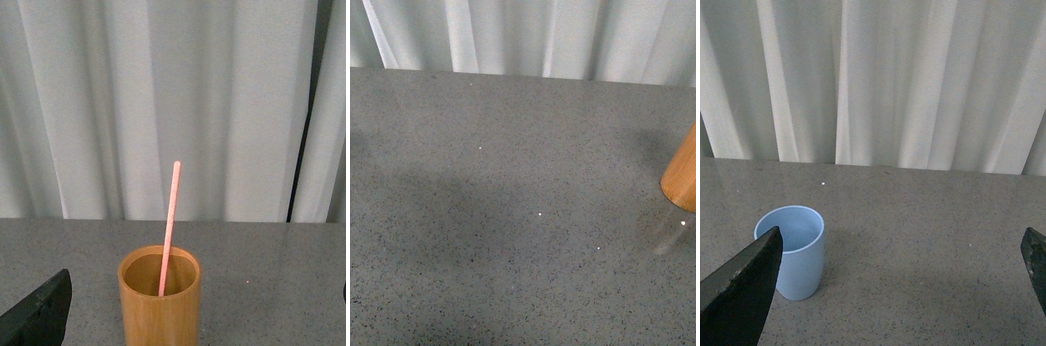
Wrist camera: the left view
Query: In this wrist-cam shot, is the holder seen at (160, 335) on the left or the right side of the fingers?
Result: Left, that's it.
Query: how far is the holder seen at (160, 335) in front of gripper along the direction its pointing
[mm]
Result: Roughly 135 millimetres.
